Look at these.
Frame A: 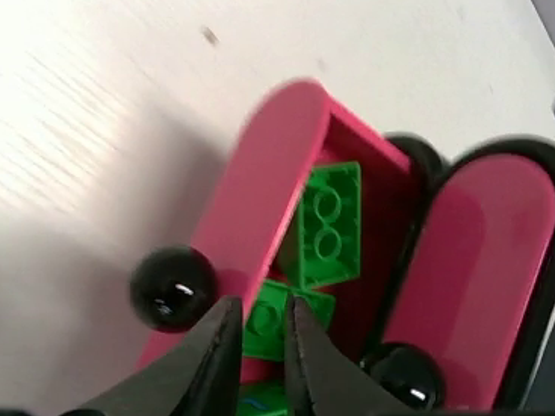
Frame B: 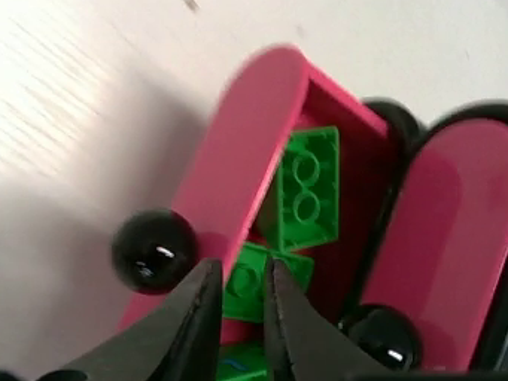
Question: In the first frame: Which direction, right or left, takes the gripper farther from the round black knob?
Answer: right

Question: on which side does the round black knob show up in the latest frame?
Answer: left

